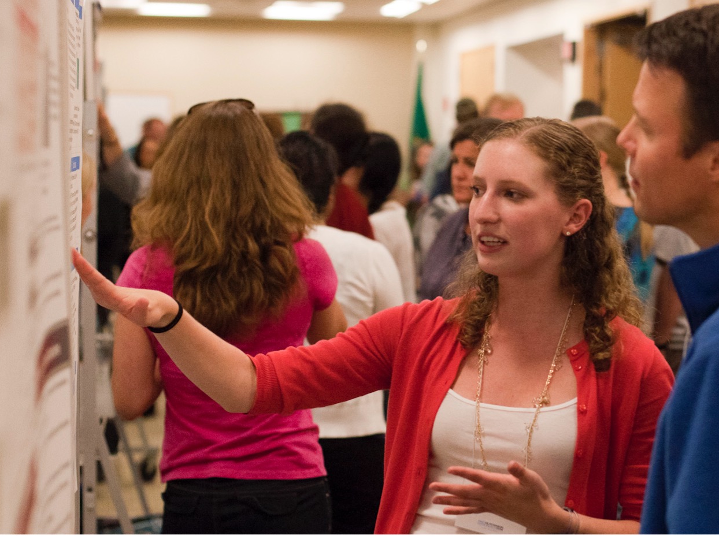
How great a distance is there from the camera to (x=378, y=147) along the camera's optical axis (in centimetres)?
332

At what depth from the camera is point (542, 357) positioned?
1436 millimetres

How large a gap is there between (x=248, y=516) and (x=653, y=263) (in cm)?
178

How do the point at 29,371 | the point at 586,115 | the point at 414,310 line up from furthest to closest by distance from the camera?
1. the point at 586,115
2. the point at 414,310
3. the point at 29,371

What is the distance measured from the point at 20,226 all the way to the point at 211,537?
349mm

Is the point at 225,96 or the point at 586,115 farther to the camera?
the point at 225,96

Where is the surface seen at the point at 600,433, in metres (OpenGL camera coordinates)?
(0.40, -0.27, -1.34)

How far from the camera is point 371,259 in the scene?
2.40 m

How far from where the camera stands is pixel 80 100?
149cm

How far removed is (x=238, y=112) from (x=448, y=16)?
9.81 meters

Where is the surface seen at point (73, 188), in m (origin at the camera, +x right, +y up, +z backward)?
(-0.44, 0.12, -1.24)

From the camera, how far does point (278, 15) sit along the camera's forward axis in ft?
36.6

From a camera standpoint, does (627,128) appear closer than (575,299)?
Yes

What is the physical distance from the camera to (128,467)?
471cm

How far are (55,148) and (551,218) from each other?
2.93ft

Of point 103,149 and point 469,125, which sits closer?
point 469,125

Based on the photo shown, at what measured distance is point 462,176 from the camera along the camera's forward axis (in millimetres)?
2849

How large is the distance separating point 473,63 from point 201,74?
12.7 feet

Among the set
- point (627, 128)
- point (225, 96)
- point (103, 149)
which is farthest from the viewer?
point (225, 96)

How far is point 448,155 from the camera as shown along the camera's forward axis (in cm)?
566

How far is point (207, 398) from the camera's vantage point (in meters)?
1.78

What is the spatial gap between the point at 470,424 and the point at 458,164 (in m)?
1.63

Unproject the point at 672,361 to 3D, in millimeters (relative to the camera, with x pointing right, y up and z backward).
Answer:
(1140, -335, -2923)
